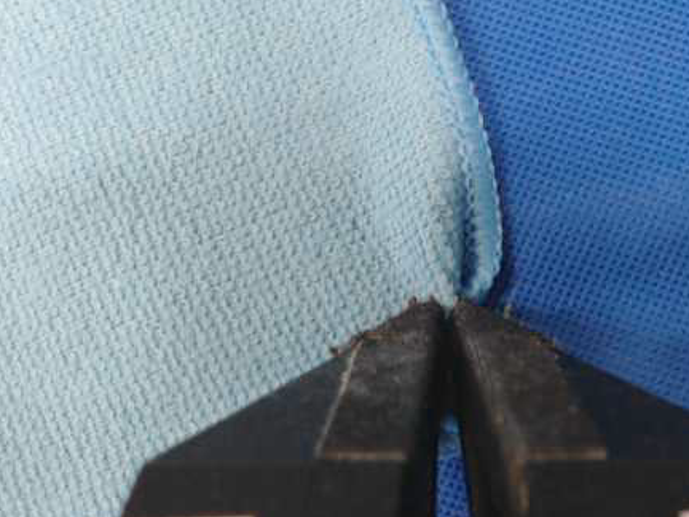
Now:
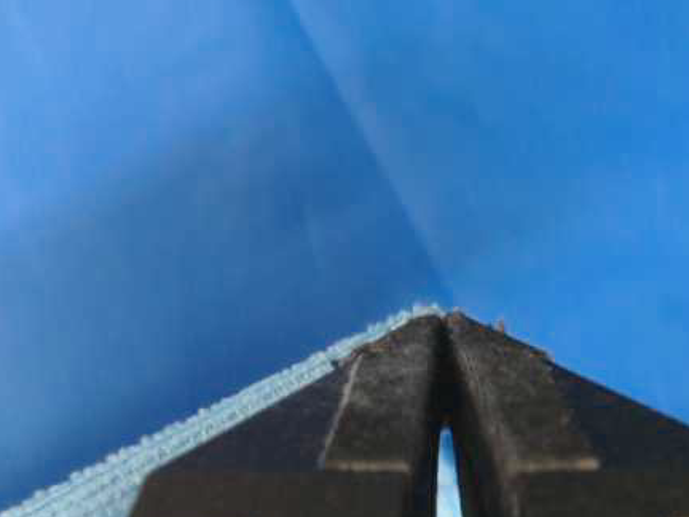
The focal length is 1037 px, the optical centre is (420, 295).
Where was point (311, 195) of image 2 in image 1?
out of view
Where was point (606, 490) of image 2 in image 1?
on the gripper
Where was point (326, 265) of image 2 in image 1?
out of view
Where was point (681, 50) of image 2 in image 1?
out of view
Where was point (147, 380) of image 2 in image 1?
out of view
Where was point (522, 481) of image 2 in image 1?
on the gripper
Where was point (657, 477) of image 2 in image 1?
on the gripper
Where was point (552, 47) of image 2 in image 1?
out of view
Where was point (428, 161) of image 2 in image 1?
out of view
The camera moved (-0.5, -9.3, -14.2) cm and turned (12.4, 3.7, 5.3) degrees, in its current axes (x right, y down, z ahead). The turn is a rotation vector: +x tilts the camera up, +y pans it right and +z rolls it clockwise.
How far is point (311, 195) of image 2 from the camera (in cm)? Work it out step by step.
Match in image 1: out of view, so can't triangulate
Estimated depth ≈ 34.1 cm
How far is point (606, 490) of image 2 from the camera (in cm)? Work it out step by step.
Match in image 1: it moves with the camera, so can't triangulate
Estimated depth ≈ 8.2 cm
